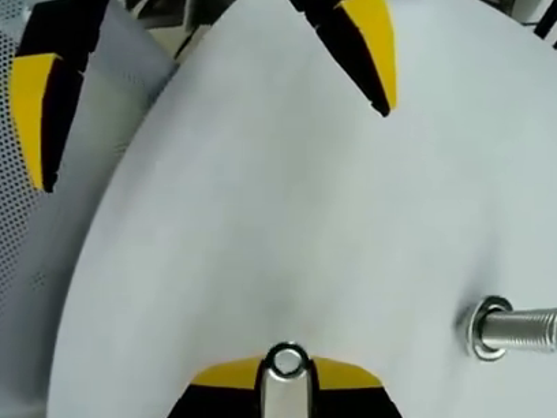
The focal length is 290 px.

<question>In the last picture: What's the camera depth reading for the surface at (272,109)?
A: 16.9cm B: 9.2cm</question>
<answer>A</answer>
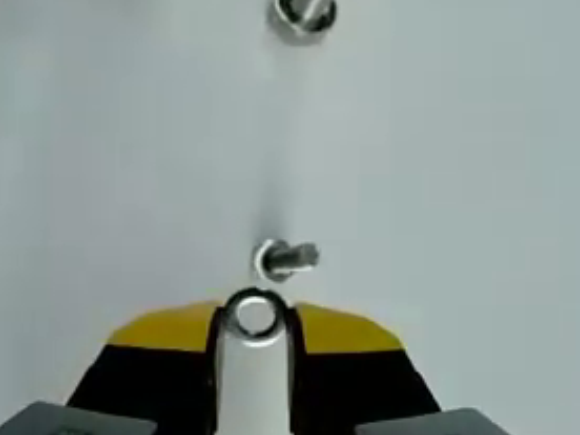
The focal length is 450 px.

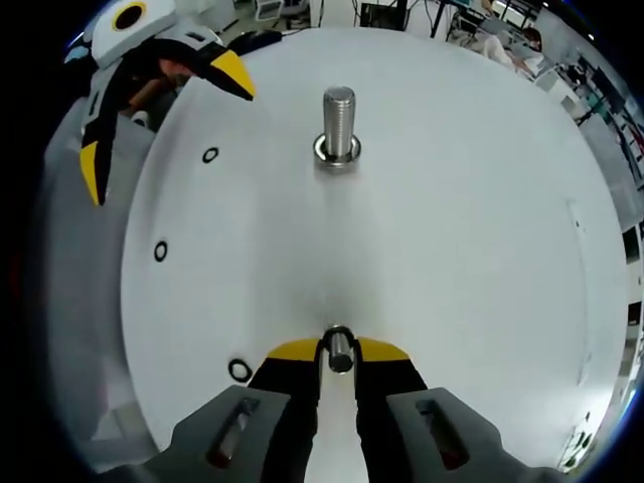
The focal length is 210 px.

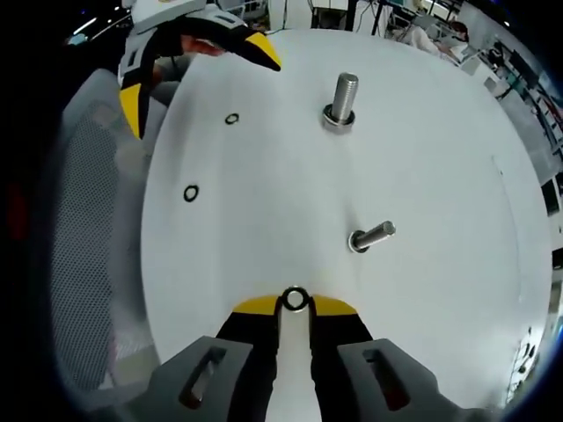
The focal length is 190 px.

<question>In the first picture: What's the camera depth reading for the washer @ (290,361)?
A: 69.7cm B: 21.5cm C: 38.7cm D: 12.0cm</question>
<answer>D</answer>
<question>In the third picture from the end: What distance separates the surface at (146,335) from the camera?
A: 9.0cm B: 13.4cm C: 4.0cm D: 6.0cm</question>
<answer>A</answer>
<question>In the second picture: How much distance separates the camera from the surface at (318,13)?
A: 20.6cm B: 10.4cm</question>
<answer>A</answer>
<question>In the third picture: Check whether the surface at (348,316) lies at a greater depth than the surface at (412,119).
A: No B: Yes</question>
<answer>A</answer>
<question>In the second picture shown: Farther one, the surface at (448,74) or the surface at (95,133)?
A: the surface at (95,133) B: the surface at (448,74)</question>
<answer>B</answer>
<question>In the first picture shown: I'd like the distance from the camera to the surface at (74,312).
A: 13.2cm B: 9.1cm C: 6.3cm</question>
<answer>A</answer>
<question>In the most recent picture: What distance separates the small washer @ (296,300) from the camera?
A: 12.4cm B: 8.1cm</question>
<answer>A</answer>
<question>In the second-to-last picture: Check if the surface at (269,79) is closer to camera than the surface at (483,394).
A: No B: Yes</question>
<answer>A</answer>
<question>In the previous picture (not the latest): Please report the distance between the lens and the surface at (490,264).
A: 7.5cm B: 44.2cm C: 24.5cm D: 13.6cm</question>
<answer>D</answer>
